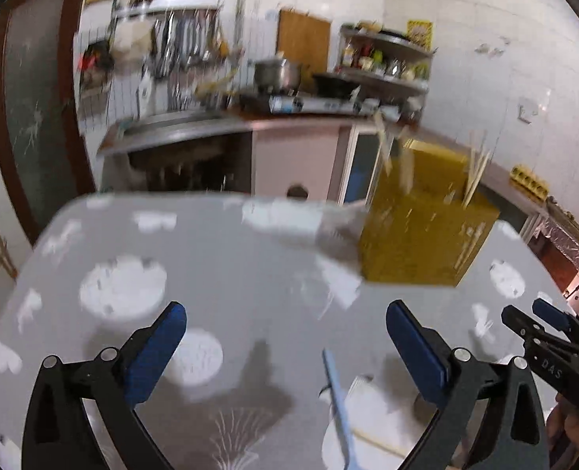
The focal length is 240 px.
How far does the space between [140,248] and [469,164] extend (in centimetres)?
46.3

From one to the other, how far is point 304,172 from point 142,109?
0.952 metres

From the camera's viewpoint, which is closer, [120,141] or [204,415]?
[204,415]

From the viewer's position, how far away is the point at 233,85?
1233mm

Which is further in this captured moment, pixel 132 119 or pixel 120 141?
pixel 132 119

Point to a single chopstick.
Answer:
(380, 444)

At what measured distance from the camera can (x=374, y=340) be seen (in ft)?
0.740

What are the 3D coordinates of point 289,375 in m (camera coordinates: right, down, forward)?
(0.001, 0.125, 0.192)

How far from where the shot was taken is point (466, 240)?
242mm

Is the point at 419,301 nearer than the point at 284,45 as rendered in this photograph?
Yes

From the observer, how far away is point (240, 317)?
9.22 inches

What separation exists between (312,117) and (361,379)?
1115mm

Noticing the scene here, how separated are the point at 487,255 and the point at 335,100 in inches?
44.21

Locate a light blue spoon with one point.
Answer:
(344, 426)

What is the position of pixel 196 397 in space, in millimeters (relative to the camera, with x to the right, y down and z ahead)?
(-78, 137, 162)

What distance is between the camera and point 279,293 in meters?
0.263

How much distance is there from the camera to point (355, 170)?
1437mm

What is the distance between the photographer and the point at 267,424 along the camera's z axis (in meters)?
0.153

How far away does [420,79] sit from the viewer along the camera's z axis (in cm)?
140.0
